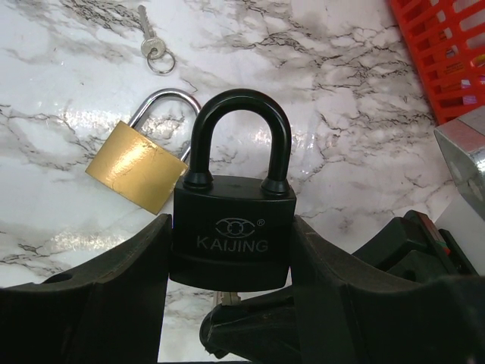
Question: Dragging a cursor across the photo from the left edge to the right edge, which would it pass first, the brass padlock near 136,167 or the black padlock near 233,228?
Answer: The brass padlock.

Question: If a robot cleared objects in order of distance from the camera, farthest first, would the black padlock near 233,228 be cleared before the brass padlock near 136,167?
Answer: No.

Question: If you removed whichever of the brass padlock near 136,167 or the key near 225,299 is further right in the image, which would remain?
Answer: The brass padlock.

